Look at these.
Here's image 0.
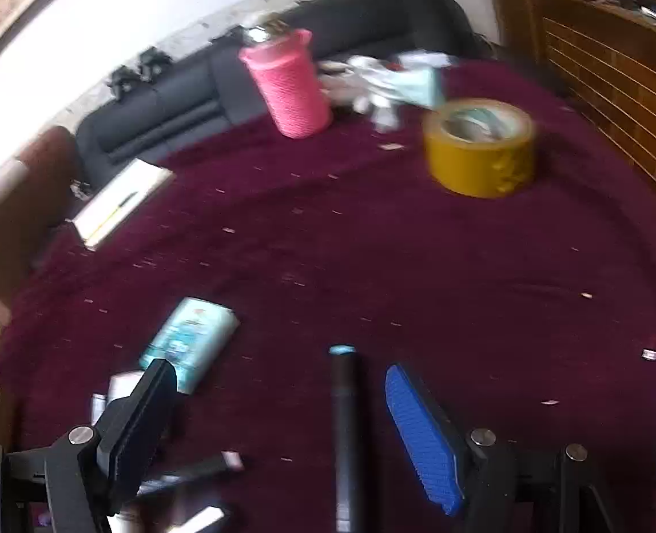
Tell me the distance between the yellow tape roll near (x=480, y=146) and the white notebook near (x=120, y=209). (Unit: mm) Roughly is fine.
549
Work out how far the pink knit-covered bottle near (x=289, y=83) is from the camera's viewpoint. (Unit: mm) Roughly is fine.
417
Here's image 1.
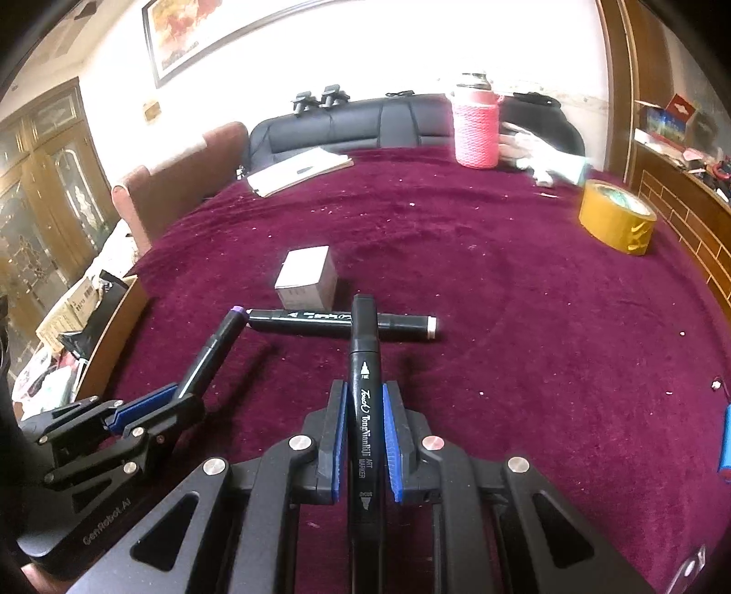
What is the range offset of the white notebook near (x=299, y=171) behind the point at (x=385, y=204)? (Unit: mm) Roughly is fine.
162
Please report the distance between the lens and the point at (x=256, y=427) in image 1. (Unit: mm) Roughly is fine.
154
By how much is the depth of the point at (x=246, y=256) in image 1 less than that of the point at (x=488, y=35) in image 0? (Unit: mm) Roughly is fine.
949
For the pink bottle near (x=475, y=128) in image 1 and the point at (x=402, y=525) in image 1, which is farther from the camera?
pink bottle near (x=475, y=128) in image 1
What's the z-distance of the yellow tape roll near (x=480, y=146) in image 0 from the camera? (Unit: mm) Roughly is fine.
274
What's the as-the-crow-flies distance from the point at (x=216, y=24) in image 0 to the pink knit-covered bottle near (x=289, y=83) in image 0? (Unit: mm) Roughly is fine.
1257
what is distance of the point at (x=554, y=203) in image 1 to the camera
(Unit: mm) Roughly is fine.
292
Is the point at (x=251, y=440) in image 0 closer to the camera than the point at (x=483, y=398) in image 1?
Nope.
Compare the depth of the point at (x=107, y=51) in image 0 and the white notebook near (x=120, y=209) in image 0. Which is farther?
point at (x=107, y=51) in image 0
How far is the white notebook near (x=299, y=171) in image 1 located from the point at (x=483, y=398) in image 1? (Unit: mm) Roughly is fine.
520
